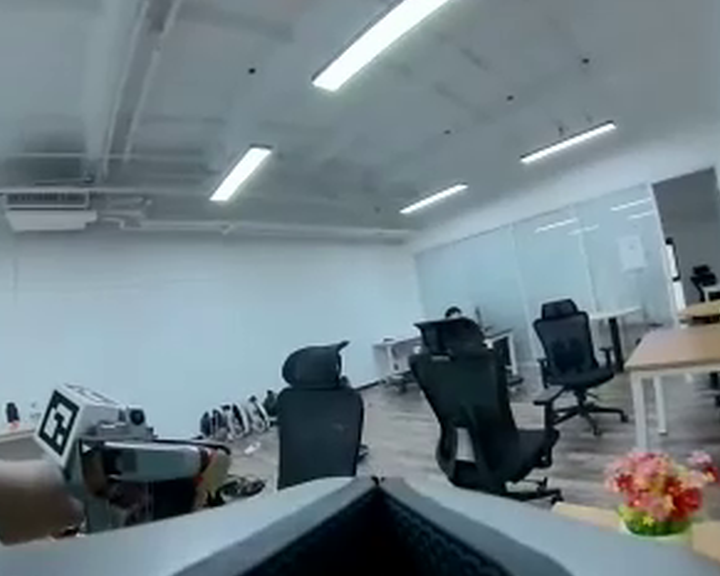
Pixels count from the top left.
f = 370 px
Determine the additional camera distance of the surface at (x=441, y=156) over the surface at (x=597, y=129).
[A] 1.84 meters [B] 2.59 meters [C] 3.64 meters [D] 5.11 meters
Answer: [B]
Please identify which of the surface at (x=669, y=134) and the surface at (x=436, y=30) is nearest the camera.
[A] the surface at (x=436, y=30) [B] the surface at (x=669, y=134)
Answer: [A]
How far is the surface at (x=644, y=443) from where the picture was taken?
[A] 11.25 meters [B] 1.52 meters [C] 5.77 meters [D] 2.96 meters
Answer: [B]
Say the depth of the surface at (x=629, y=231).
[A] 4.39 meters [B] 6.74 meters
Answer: [A]
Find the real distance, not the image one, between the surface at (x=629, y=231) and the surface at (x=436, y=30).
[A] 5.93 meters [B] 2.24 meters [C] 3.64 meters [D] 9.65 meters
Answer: [C]
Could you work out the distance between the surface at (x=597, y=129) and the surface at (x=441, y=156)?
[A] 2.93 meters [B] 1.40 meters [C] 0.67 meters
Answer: [A]
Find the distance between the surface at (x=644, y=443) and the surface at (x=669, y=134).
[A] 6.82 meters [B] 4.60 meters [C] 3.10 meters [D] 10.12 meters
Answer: [B]
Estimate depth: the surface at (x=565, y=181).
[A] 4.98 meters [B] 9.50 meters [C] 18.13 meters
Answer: [A]
